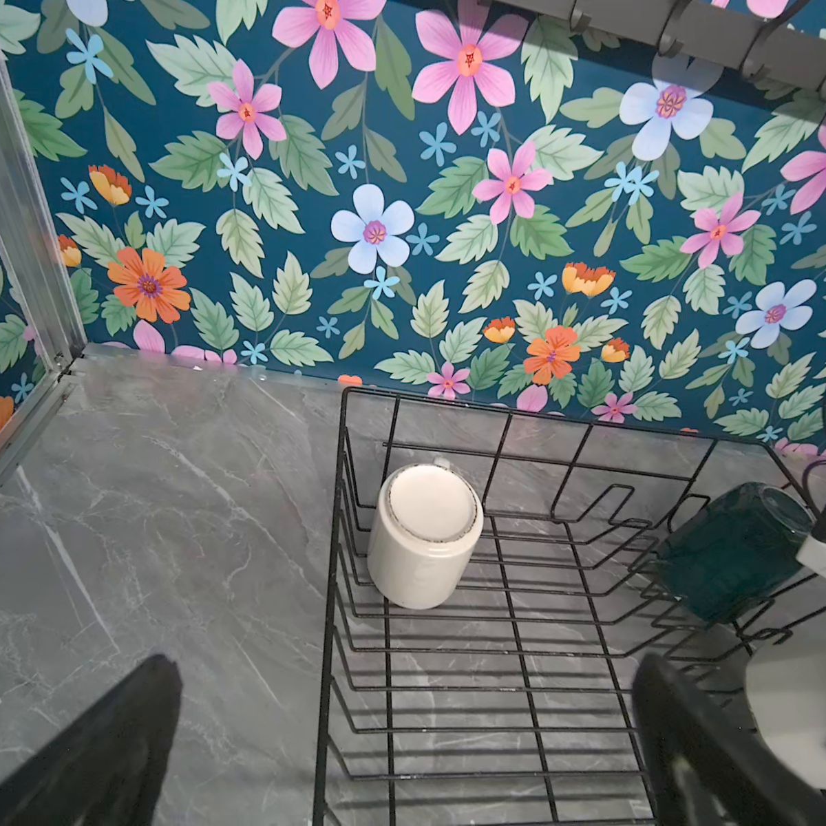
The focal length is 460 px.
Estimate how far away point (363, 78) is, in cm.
41.5
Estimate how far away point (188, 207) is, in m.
0.478
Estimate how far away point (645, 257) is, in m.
0.526
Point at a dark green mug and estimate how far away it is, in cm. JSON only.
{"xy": [731, 551], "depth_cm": 39.2}
